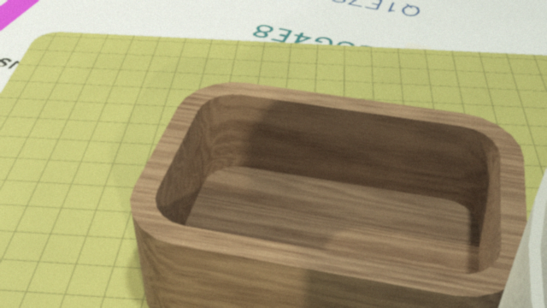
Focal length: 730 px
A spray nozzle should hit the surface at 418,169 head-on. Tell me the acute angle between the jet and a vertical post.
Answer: roughly 90°
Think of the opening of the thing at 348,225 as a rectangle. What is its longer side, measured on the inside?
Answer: roughly 4.7 inches
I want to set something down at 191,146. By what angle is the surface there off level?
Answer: roughly 90°
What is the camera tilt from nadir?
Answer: roughly 49°
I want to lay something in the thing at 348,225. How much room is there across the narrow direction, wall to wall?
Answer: roughly 3.0 inches
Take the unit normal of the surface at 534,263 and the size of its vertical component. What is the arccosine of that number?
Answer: roughly 1°
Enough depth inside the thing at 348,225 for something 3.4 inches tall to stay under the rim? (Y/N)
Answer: N
